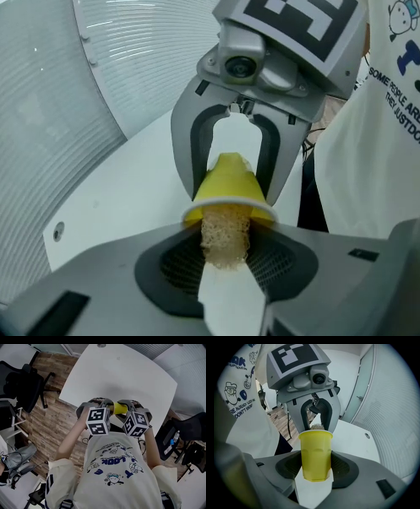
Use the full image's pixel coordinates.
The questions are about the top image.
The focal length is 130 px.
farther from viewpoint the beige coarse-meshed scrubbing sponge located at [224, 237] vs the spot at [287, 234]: The beige coarse-meshed scrubbing sponge located at [224, 237].
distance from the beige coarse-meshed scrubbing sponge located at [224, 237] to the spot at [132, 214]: 260 millimetres.
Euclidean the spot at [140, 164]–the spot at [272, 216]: 373 millimetres.
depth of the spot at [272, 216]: 75 millimetres.
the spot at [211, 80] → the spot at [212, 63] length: 15 millimetres.
